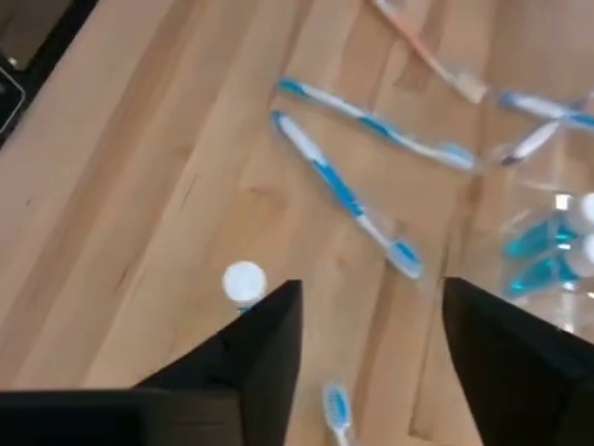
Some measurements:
Query: Measuring horizontal pixel position from the image's left edge, is the white cap at 244,277 farther from that edge than the blue toothbrush at 402,256? Return JSON.
Result: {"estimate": "no"}
Query: In the camera's view, which way would the white cap at 244,277 need to slide to line up with the small bottle at 592,213: left or right? Return JSON.
Result: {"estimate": "right"}
Query: To shift a digital zoom from framing the small bottle at 592,213 to framing the blue toothbrush at 402,256, which horizontal direction must the view pan in the image, left or right? Return JSON.
Result: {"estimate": "left"}
Query: When painting this scene from back to front, would the blue toothbrush at 402,256 be painted before the white cap at 244,277? Return JSON.
Result: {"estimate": "yes"}
Query: A rope from the camera is just long enough to reach the white cap at 244,277. Would it reach the blue toothbrush at 402,256 too? Return JSON.
Result: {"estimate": "no"}
